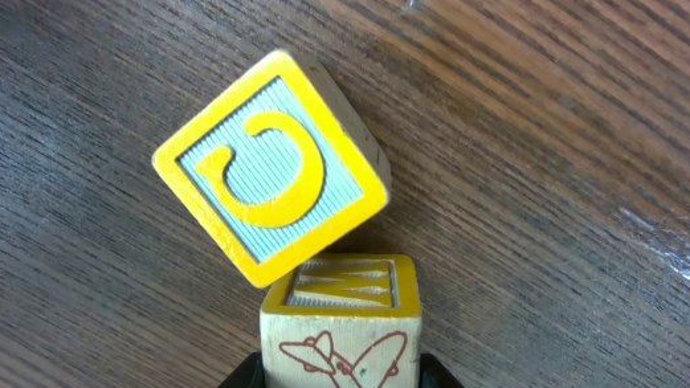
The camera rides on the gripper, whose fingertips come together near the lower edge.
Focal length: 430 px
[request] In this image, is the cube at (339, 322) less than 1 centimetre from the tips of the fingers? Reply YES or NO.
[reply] NO
